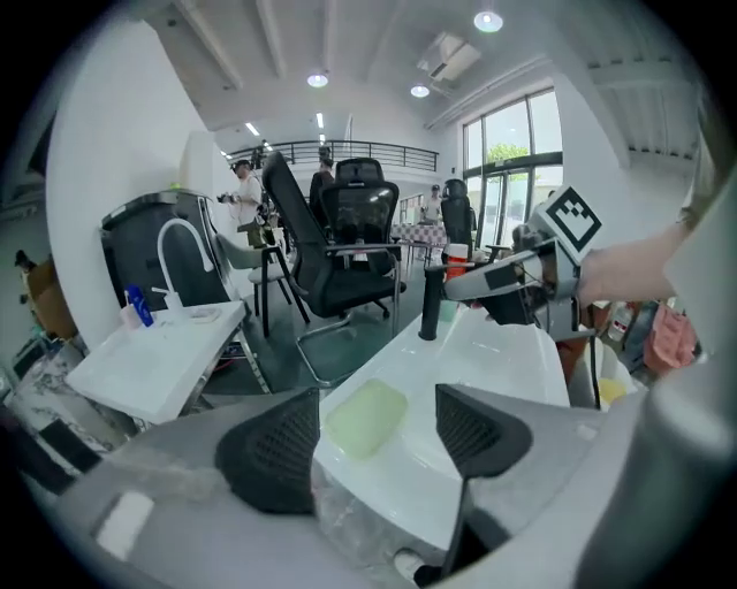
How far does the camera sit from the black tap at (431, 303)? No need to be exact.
0.38m
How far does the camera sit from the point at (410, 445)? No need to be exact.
0.19m
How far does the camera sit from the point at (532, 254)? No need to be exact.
0.13m
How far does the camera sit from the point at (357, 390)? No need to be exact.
0.28m
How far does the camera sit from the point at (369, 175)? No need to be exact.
0.94m
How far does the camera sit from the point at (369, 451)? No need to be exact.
0.19m
